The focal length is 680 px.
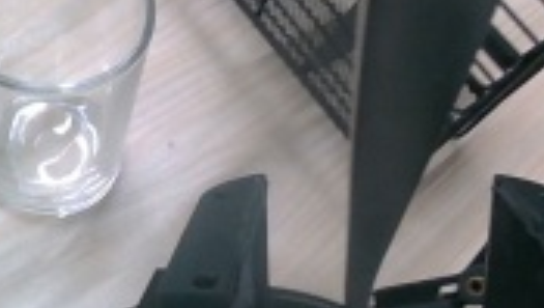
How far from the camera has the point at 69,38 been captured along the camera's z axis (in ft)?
0.883

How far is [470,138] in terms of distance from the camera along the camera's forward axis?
369 millimetres

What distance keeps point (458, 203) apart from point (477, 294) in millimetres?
180

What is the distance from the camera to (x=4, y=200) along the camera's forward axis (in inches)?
10.87

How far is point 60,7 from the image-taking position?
250 mm

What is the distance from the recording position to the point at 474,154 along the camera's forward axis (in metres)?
0.365

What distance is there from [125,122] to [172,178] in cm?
6.4

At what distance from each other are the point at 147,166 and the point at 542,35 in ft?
0.871

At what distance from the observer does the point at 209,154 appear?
1.052ft

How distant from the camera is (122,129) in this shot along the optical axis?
9.80 inches

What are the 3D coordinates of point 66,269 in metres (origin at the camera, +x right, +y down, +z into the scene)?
(-0.083, 0.047, 0.279)

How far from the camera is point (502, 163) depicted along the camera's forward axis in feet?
1.209

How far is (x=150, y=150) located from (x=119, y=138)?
0.057 meters

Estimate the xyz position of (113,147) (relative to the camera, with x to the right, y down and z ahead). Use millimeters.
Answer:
(-58, -2, 256)

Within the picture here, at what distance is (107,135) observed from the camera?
24.0cm

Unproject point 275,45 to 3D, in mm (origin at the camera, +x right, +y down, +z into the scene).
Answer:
(2, -52, 331)

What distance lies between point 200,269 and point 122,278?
0.216 metres
